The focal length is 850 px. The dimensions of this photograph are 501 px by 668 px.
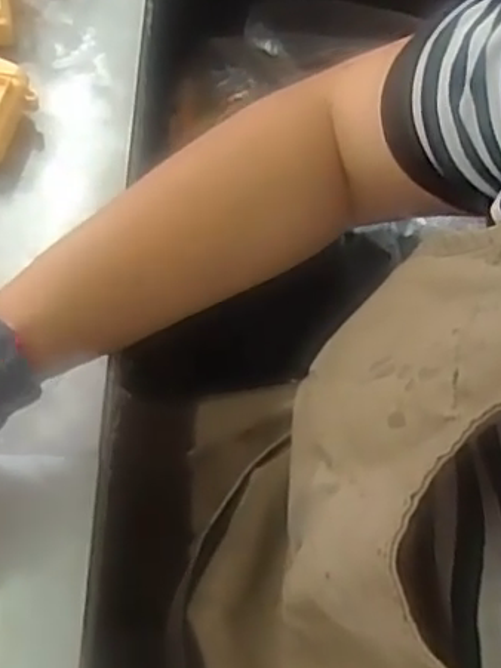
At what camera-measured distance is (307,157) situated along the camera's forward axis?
0.375m

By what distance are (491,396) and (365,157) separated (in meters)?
0.151

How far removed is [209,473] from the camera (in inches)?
21.88

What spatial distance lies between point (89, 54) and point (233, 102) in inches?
12.98

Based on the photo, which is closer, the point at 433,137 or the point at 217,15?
the point at 433,137

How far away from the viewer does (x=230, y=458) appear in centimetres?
55.6

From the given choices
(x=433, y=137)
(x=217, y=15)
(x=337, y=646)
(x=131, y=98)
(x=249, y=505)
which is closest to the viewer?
(x=337, y=646)

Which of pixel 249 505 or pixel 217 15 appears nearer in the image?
pixel 249 505

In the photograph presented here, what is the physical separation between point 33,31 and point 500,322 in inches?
16.09

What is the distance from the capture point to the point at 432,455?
278 mm

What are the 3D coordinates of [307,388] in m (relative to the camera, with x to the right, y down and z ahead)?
(0.024, 0.023, 0.362)

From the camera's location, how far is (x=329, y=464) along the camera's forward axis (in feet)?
1.059

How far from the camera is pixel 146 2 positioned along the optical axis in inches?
23.29

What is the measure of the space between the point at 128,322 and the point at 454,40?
0.173 m

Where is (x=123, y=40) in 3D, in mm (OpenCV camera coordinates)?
(-87, -202, 566)

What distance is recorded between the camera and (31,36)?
21.56 inches

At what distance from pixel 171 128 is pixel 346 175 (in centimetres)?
56.9

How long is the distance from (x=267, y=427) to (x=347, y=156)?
231 mm

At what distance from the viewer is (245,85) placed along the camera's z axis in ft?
2.851

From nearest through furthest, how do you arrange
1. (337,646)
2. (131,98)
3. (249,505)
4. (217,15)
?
1. (337,646)
2. (249,505)
3. (131,98)
4. (217,15)

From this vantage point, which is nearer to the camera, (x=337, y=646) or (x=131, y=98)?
(x=337, y=646)

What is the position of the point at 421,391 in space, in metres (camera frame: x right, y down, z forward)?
(0.057, 0.019, 0.288)

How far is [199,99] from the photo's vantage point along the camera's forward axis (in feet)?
2.875
